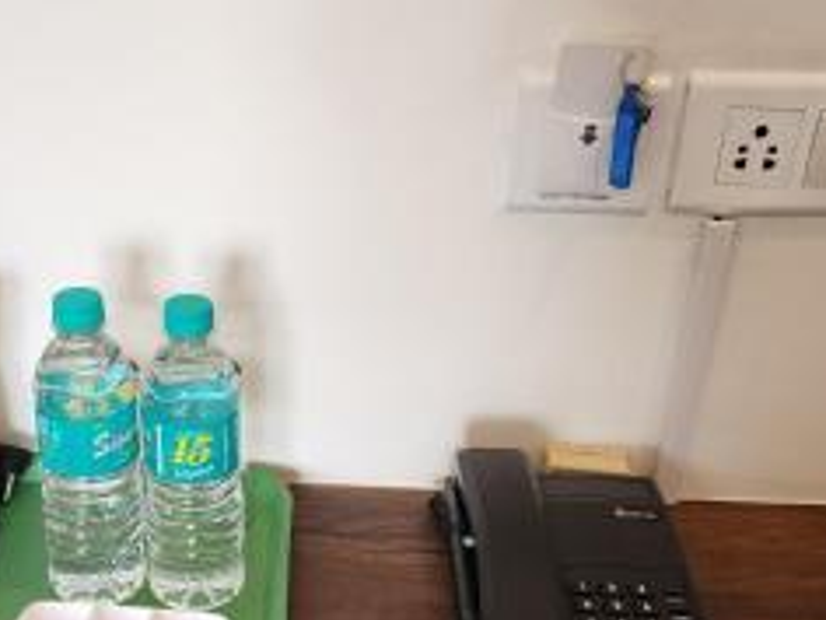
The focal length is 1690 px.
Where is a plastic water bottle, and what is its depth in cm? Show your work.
Location: (89, 453)
Edge pixels: (78, 288), (99, 597)
Size in the image = √((99 − 78)² + (597 − 288)²) = 310 px
Real size ≈ 18.4 cm
Distance = focal length × real size ÷ size in the image = 1690 × 18.4 ÷ 310 = 100.3 cm
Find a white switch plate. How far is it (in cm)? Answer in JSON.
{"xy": [803, 131], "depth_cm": 96.8}
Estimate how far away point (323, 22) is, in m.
0.96
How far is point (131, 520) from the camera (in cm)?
102.2
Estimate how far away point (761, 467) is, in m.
1.09
